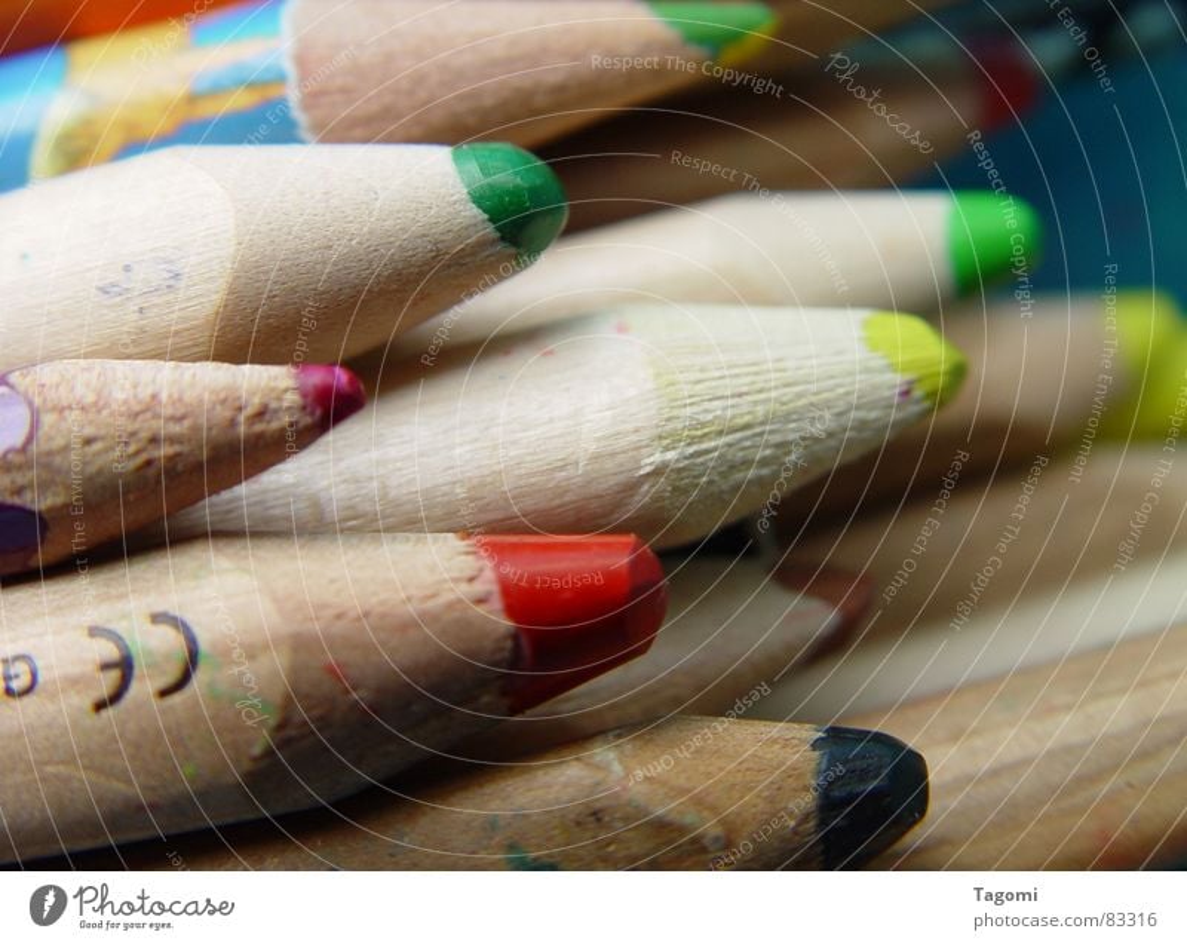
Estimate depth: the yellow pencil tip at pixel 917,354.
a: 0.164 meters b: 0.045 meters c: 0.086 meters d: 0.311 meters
c
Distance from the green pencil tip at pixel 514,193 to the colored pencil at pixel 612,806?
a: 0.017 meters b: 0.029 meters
b
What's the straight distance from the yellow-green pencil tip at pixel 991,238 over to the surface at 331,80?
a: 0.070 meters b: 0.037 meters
b
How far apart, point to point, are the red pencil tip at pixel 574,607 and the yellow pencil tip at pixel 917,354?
0.023 meters.
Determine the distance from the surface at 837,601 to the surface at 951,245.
0.021 meters.
